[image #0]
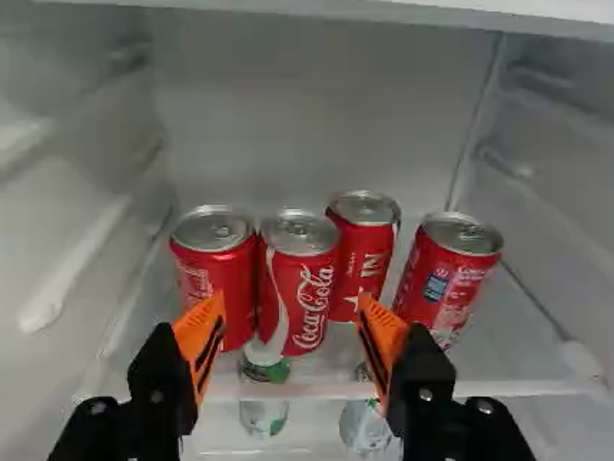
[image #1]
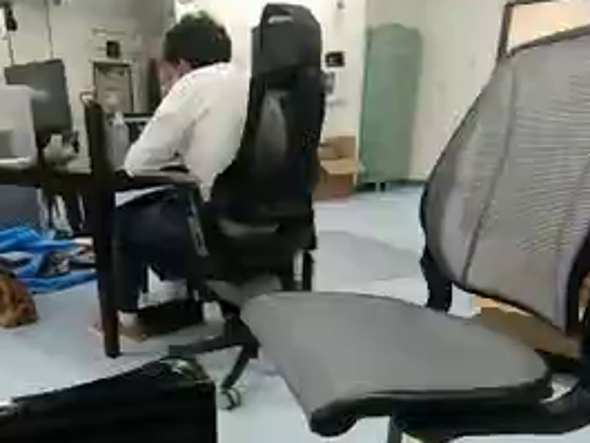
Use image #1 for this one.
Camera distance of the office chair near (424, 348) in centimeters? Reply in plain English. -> Maybe 91.2 centimeters.
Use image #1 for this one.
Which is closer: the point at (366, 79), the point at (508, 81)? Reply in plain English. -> The point at (508, 81) is closer to the camera.
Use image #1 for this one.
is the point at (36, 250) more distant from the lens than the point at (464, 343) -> yes
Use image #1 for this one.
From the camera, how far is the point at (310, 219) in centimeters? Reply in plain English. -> Approximately 207.9 centimeters.
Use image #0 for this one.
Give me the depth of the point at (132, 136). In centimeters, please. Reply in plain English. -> Roughly 30.3 centimeters from the viewpoint.
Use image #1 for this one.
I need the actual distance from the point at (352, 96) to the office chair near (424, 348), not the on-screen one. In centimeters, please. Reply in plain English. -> Close to 605.2 centimeters.
